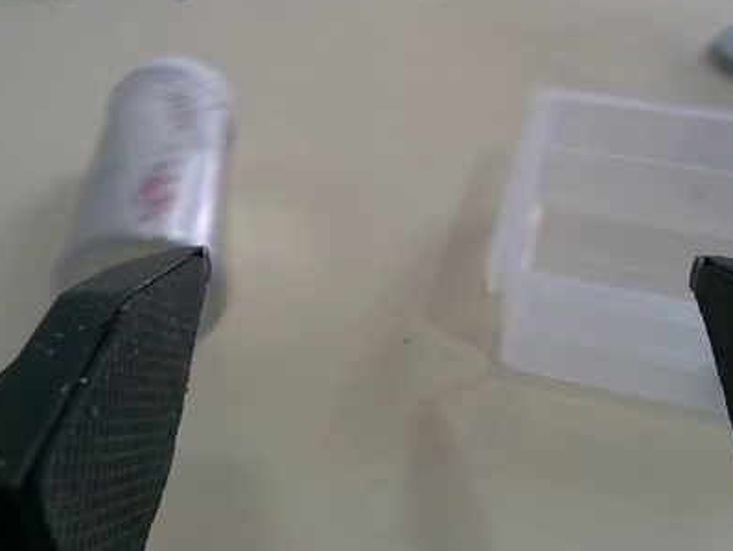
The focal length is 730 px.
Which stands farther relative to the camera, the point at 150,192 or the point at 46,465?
the point at 150,192

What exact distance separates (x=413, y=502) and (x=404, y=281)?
83 mm

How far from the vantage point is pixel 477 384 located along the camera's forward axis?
0.731 ft

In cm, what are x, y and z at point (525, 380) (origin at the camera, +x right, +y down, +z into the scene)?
(4.9, 3.2, 22.2)

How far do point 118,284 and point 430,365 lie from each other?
0.520 feet

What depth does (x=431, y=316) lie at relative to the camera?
245 mm

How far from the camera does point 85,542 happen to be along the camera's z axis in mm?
66

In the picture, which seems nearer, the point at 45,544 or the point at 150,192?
the point at 45,544

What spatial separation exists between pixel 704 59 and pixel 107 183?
29.9 cm

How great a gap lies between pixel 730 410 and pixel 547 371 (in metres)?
0.133

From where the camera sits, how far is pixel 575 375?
22.1 cm

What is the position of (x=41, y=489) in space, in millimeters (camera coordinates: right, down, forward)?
(-26, 17, 59)

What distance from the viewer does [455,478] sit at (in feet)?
0.660

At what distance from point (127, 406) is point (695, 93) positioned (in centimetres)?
33.5

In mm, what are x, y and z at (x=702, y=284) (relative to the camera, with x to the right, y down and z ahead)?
(47, 1, 99)

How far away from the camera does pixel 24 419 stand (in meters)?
0.063

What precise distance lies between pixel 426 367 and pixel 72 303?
163mm

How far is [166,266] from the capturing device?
0.091m

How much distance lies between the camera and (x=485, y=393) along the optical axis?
22.0 cm

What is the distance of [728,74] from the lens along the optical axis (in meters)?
0.348
